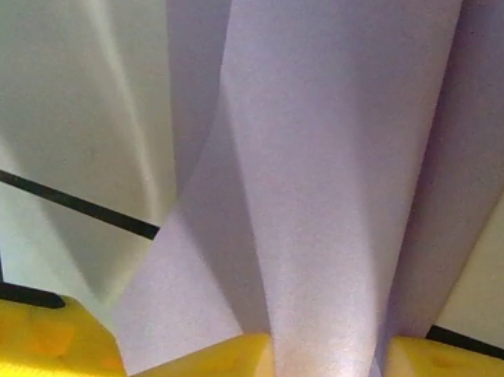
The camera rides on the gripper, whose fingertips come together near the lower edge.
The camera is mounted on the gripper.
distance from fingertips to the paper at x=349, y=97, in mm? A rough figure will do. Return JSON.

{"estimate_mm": 45}

